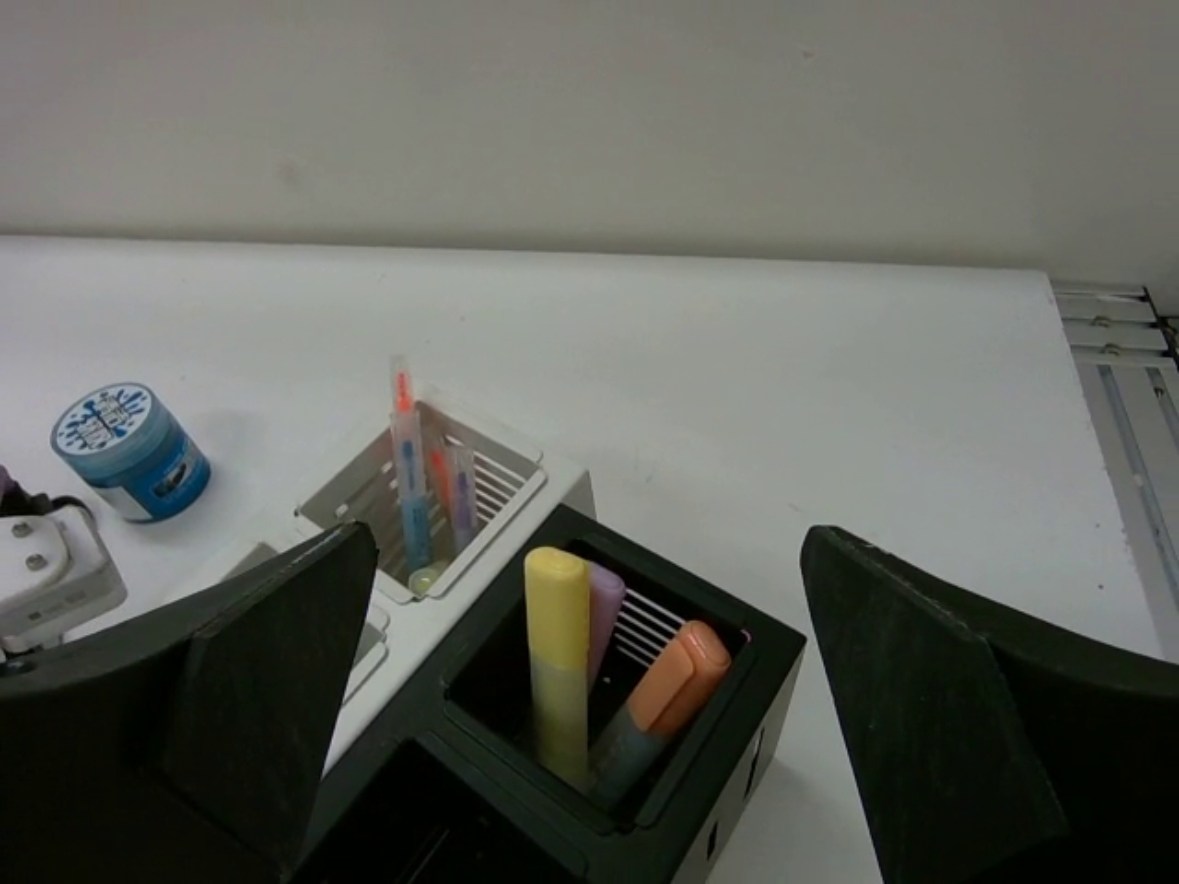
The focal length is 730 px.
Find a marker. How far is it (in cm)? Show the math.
Location: (555, 575)
Opposite edges: (531, 668), (586, 668)
Apparent span = 586 - 531 = 55 px
Actual span ≈ 2.0 cm
Depth = focal length · actual span / apparent span = 730 · 2.0 / 55 = 26.5 cm
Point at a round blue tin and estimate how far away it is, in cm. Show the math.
Location: (116, 437)
Opposite edges: (81, 399), (188, 506)
Apparent span = √((188 - 81)² + (506 - 399)²) = 151 px
Actual span ≈ 9.3 cm
Depth = focal length · actual span / apparent span = 730 · 9.3 / 151 = 45.0 cm
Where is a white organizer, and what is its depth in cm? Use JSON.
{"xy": [522, 479], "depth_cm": 30.5}
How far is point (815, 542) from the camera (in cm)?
14.2
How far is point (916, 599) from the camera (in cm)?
9.8
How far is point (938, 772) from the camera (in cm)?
9.1
